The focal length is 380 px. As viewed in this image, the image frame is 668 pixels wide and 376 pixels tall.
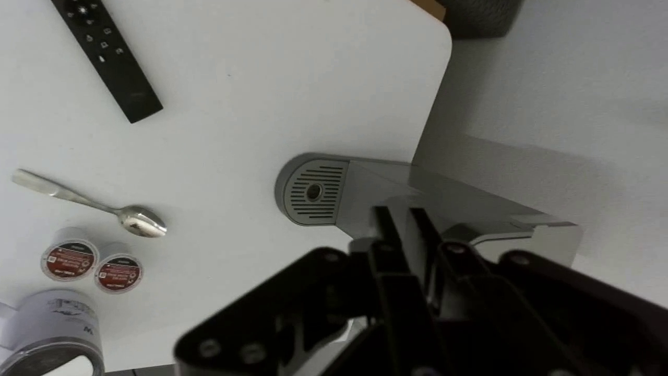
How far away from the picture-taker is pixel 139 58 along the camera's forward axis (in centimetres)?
40.5

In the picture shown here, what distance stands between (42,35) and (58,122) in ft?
0.268

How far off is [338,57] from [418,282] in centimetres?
48.8

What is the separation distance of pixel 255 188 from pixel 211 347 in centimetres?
45.9

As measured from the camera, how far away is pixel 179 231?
49.1 cm

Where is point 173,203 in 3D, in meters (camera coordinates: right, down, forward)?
(-0.199, 0.017, 0.475)

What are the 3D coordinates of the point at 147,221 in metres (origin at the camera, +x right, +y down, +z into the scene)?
(-0.215, 0.037, 0.442)

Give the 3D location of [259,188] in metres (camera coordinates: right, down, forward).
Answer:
(-0.105, -0.002, 0.537)

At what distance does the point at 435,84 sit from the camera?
0.668m

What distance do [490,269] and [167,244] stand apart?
1.487 ft

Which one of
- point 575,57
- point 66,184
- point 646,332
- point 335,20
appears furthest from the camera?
point 575,57

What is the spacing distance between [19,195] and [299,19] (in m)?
0.368

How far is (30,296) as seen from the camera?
0.411 metres

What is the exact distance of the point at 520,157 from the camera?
0.794 metres

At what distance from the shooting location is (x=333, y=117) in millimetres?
568

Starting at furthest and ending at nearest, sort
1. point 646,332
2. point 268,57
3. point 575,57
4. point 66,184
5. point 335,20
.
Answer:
point 575,57 → point 335,20 → point 268,57 → point 66,184 → point 646,332

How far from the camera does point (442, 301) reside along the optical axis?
129 mm

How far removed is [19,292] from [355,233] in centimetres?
39.6

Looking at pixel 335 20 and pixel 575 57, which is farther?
pixel 575 57

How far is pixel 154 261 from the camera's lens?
19.07 inches

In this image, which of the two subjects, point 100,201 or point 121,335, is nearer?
point 100,201

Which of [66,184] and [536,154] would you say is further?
[536,154]

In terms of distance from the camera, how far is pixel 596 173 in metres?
0.679
